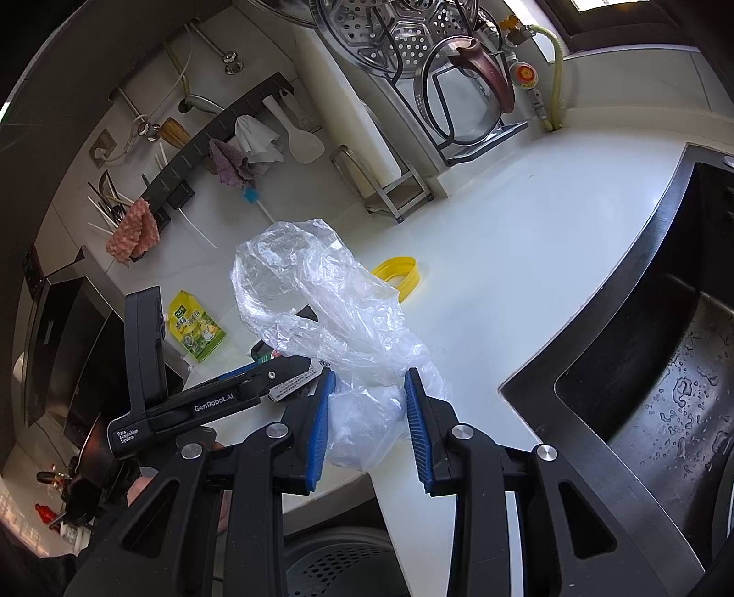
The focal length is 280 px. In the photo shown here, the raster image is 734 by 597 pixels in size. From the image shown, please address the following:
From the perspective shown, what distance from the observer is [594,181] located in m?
0.216

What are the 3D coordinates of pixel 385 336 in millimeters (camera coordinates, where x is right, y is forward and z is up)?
(7, 122, -10)

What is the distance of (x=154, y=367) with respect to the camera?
14.4 centimetres

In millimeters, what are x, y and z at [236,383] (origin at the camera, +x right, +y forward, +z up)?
(-80, 153, -42)

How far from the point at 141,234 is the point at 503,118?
79.6 centimetres

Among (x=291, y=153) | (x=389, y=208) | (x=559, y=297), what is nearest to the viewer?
(x=559, y=297)

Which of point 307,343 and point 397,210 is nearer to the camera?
point 307,343

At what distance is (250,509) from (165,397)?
0.496 feet

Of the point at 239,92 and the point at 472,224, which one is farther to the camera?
the point at 239,92

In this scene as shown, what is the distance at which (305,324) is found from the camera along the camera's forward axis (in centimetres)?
12.7

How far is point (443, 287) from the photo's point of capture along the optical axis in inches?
10.16

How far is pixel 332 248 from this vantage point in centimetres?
13.8

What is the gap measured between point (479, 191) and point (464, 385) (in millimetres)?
326

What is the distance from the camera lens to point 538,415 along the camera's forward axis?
12.2 centimetres

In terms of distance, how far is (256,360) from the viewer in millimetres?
303

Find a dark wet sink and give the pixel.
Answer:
[664, 367]

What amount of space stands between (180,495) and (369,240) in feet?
1.606

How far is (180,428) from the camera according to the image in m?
0.135
